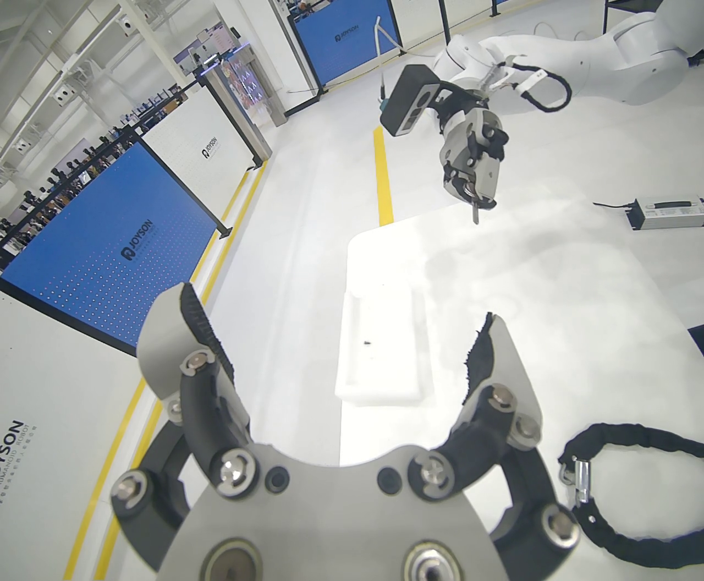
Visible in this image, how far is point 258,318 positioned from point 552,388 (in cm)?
163.5

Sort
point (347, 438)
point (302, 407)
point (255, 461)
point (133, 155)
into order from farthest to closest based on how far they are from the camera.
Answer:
point (133, 155) > point (302, 407) > point (347, 438) > point (255, 461)

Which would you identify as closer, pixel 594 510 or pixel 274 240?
pixel 594 510

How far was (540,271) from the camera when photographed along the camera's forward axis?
1.714ft

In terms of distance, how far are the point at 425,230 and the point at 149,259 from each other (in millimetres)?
2109

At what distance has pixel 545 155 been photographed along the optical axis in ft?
5.091

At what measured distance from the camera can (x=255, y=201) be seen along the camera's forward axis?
300.4 centimetres

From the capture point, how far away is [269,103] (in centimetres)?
424.3

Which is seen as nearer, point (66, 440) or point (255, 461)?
point (255, 461)

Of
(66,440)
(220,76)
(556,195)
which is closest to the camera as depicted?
(556,195)

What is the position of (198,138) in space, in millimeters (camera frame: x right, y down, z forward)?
(-1463, -1650, 2696)

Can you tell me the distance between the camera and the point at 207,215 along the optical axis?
2623mm

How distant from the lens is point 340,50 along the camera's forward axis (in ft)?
13.286

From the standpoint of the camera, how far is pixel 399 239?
29.35 inches

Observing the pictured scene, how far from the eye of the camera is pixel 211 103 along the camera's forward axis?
9.659 feet

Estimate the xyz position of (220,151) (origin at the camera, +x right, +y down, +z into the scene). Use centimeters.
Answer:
(-136.3, -167.2, 299.8)

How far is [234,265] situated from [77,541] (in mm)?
2083

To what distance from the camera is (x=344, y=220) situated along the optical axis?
2020mm

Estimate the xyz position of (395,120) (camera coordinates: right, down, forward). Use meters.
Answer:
(0.067, -0.201, 0.296)

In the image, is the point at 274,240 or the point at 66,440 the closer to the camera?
the point at 66,440

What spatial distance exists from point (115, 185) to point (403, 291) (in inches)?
90.01

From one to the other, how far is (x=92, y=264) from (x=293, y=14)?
4808 millimetres

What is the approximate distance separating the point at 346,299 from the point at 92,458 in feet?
6.648
